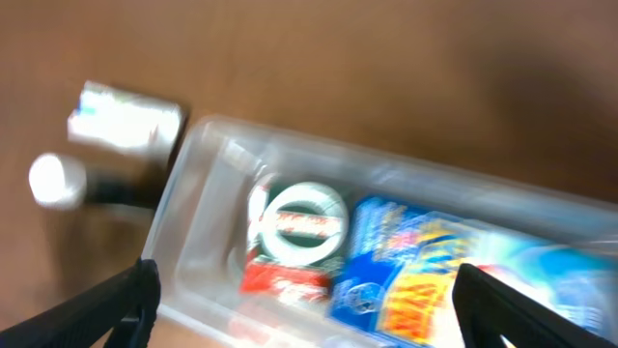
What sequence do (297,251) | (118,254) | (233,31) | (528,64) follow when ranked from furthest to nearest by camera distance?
(233,31), (118,254), (528,64), (297,251)

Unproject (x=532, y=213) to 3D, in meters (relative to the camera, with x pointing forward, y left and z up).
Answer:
(0.251, -0.183, -0.033)

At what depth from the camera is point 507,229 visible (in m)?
0.23

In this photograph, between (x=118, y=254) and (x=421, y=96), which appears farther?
(x=118, y=254)

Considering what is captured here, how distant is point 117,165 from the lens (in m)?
0.35

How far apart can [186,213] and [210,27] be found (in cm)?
21.6

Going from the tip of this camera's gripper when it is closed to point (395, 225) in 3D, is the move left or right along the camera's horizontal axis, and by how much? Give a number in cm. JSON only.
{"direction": "right", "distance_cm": 7.0}

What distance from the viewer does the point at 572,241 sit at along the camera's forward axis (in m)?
0.24

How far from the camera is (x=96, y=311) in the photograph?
68mm

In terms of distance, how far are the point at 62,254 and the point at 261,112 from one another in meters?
0.27

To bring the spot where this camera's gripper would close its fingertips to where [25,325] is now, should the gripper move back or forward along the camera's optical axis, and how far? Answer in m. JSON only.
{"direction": "back", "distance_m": 0.036}

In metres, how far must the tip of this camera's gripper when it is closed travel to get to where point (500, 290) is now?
0.05

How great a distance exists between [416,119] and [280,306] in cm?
20.9

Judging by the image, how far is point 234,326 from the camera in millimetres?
282

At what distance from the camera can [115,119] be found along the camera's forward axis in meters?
0.32

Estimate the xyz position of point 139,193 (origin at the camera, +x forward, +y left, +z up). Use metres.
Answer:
(0.334, 0.178, -0.023)

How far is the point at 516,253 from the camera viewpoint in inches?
8.65

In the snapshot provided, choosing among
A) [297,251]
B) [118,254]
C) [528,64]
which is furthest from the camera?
[118,254]

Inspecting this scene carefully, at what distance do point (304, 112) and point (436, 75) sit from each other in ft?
0.43

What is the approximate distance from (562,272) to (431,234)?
87 mm

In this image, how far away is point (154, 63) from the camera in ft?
1.22

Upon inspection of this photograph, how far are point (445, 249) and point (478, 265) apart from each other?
2.4cm

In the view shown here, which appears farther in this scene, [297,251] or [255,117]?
[255,117]

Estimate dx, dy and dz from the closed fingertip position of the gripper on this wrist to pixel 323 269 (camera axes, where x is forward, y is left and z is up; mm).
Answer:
(146, -13, -39)

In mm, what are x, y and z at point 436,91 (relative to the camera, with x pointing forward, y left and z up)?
(290, -122, 76)

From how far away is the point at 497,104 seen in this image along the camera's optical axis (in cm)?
27.6

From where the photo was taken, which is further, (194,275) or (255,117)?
(255,117)
